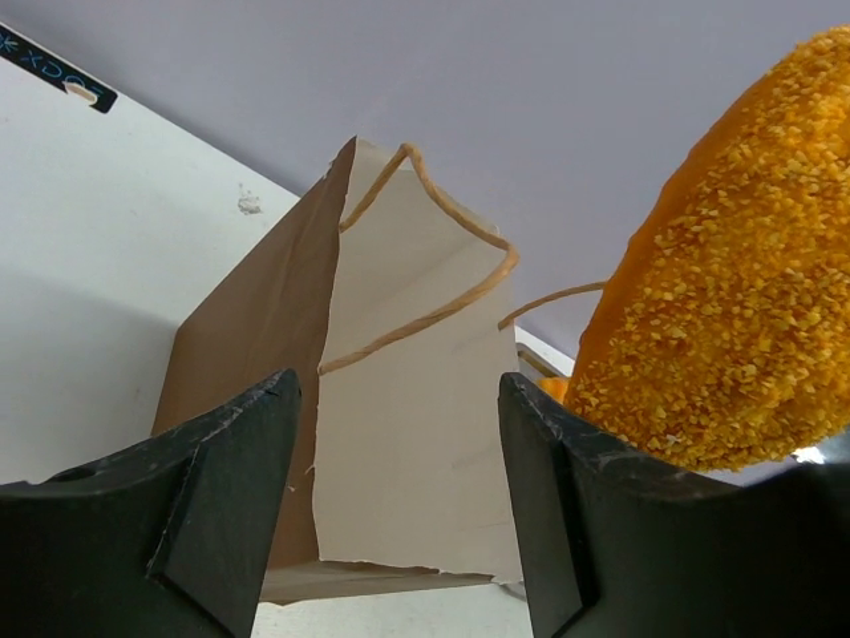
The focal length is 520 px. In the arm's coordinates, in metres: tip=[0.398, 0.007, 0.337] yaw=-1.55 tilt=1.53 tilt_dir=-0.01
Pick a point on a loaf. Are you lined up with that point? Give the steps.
Loaf: pixel (724, 319)
Spot straight below the gripper: (90, 561)
Gap right in the picture ≈ 0.060 m
Gap up in the picture ≈ 0.013 m
Picture right, in the arm's axes = (cos(yaw), sin(yaw)) = (cos(-1.55), sin(-1.55)) = (0.021, -1.000)
Picture up, in the arm's axes = (-sin(yaw), cos(yaw)) = (1.000, 0.021)
Move = gap right · picture right + gap up · picture up = 0.060 · (0.021, -1.000) + 0.013 · (1.000, 0.021) = (0.014, -0.060) m
New position = tip + move = (0.398, 0.007) + (0.014, -0.060) = (0.412, -0.053) m
Distance to move = √(0.014² + (-0.060)²) = 0.062 m
Lined up (within 0.02 m)? 0.062 ≥ 0.02, so no
